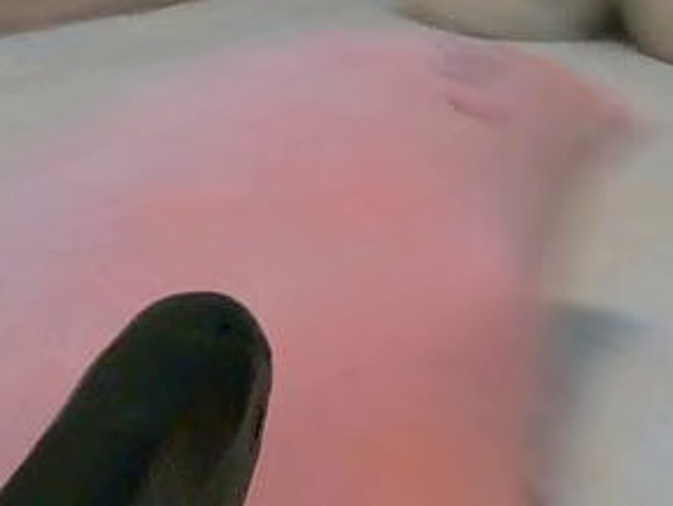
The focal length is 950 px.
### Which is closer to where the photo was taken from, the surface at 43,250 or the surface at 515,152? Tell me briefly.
Looks like the surface at 43,250.

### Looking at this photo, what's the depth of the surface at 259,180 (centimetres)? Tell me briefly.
I'd say 27.2 cm.

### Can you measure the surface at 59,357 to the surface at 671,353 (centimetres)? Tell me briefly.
Roughly 37.3 cm.

